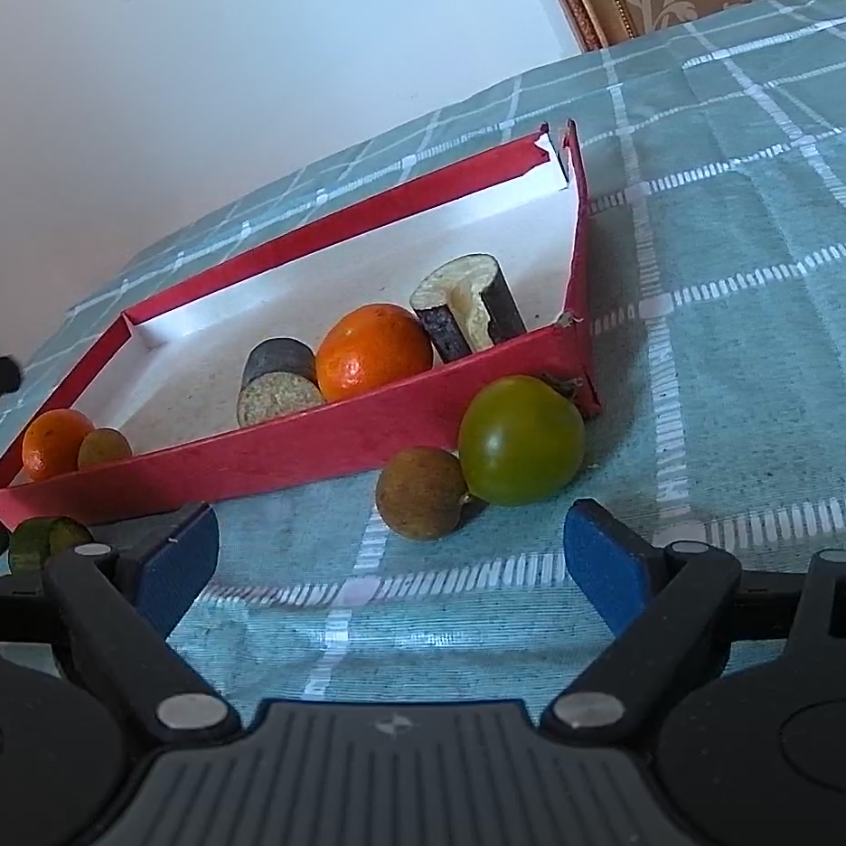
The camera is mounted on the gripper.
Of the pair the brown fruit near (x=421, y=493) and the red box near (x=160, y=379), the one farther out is the red box.
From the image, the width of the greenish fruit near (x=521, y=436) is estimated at three centimetres.
